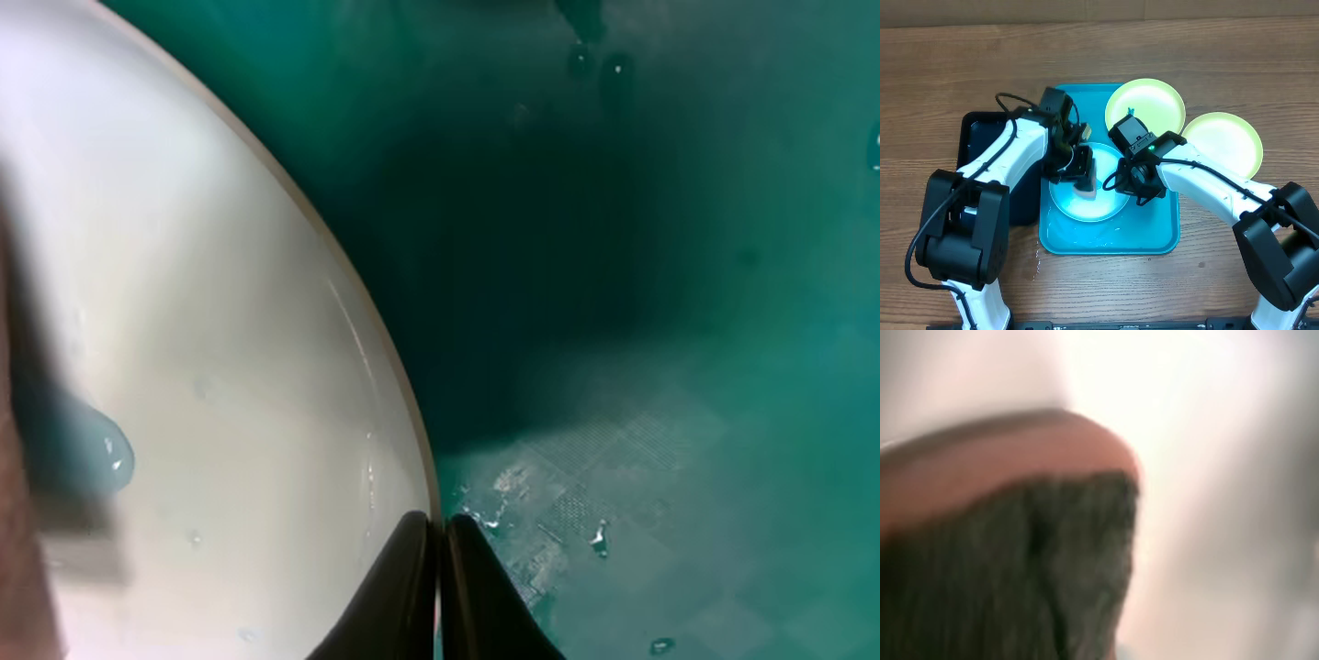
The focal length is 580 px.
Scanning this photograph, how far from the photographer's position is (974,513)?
0.090 meters

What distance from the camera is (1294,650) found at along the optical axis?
0.498 feet

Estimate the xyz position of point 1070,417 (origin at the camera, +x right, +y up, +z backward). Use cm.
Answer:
(-0.5, 1.3, -10.0)

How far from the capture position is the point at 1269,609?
0.461ft

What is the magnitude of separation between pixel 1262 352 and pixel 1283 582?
0.055 meters

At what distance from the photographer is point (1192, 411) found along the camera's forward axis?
0.364 feet

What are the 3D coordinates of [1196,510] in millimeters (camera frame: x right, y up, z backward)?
(19, -3, -119)

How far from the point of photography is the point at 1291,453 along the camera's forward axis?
12.6cm

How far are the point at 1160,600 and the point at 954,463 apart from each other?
0.055 m

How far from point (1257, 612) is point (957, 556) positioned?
0.079m

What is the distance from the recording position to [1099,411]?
10.2cm

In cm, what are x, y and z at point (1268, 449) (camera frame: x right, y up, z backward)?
(3.4, 0.9, -12.3)

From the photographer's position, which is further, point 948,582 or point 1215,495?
point 1215,495

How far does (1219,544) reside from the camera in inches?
4.93

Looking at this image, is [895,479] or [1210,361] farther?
[1210,361]

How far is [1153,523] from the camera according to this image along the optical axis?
115mm

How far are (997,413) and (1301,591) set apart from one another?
0.090 metres

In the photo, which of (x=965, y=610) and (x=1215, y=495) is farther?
(x=1215, y=495)

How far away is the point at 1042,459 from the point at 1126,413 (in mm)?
18

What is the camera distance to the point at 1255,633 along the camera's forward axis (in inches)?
5.59
